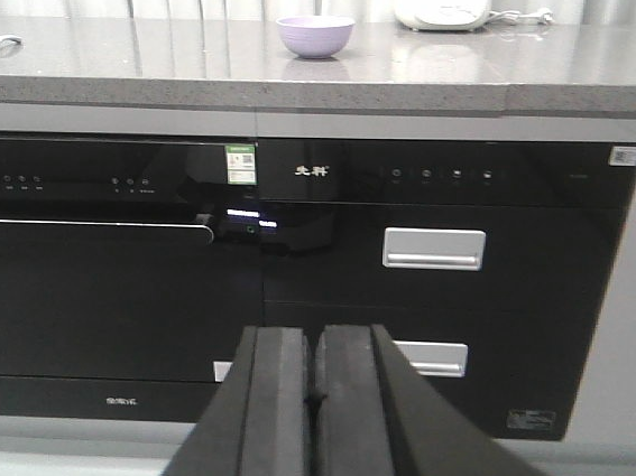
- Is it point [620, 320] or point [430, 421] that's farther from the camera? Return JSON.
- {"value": "point [620, 320]"}
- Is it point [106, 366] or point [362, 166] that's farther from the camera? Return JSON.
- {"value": "point [106, 366]"}
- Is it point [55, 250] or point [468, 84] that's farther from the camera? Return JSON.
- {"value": "point [55, 250]"}
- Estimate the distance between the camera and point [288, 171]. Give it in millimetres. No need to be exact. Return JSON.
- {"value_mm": 881}
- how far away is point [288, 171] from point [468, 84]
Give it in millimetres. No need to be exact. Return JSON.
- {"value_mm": 299}
